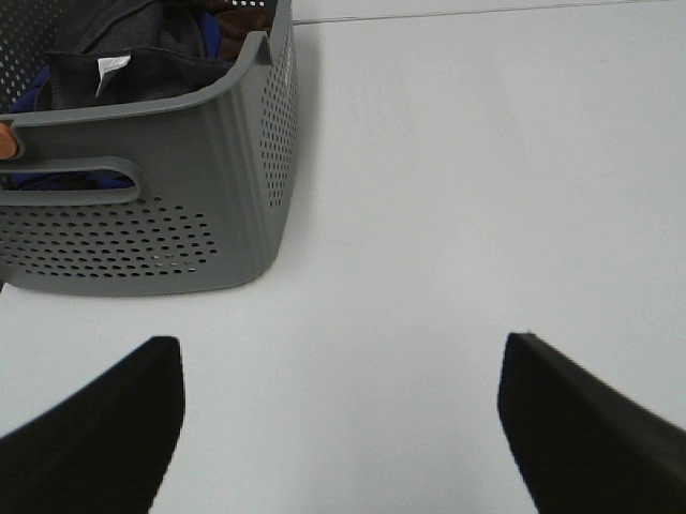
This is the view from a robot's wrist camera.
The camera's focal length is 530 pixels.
Would the centre of the photo get closer to the grey perforated basket at (161,236) if the grey perforated basket at (161,236) were nudged slightly leftward?
=> No.
From the camera's view, which side of the gripper, left or right, is opposite the side the small white tag at (109,70) is on?
=> Right.
